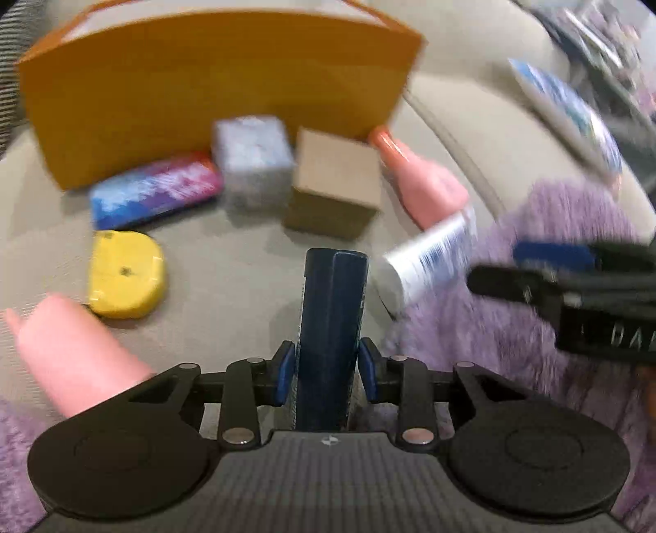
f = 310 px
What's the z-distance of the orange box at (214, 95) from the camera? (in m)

I'd say 0.154 meters.

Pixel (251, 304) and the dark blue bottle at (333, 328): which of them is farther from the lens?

It would be pixel (251, 304).

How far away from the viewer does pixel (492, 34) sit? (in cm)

44.8 centimeters from the camera.

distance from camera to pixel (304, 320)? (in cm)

The camera is 12.7 centimeters from pixel (304, 320).

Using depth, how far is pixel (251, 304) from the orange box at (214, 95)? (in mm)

Best guess: 130 millimeters.

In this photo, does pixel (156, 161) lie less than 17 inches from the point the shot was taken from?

Yes

